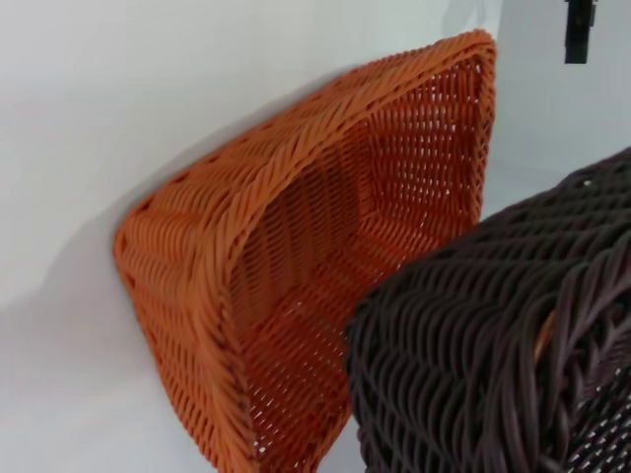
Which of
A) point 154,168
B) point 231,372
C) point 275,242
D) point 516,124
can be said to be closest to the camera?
point 231,372

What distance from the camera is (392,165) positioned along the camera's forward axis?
465 millimetres

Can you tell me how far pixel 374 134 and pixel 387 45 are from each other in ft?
0.23

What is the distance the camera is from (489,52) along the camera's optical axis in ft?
1.28

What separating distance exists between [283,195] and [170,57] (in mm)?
117

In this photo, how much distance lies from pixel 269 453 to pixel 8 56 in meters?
0.24

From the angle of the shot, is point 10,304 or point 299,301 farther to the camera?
point 299,301

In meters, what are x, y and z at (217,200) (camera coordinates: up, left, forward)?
(0.015, 0.043, 0.243)

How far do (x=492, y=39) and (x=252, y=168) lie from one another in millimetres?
212

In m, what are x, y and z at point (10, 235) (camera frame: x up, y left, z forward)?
(0.001, 0.129, 0.250)

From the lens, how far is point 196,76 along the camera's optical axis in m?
0.31

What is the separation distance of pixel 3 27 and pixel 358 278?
0.29 meters

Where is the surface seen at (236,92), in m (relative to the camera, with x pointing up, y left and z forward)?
(0.082, 0.048, 0.336)

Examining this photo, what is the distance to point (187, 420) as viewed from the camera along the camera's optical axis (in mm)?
304

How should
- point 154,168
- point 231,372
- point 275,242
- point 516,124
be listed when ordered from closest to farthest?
point 231,372 → point 154,168 → point 275,242 → point 516,124

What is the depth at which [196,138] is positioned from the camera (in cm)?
32.1

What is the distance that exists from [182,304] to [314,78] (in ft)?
0.68

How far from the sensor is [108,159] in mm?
279

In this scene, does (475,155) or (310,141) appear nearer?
(310,141)

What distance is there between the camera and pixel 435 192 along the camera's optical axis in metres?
0.47

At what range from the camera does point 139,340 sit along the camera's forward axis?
326 mm

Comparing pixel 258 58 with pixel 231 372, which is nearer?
pixel 231 372

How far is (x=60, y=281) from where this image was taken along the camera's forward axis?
0.906 ft
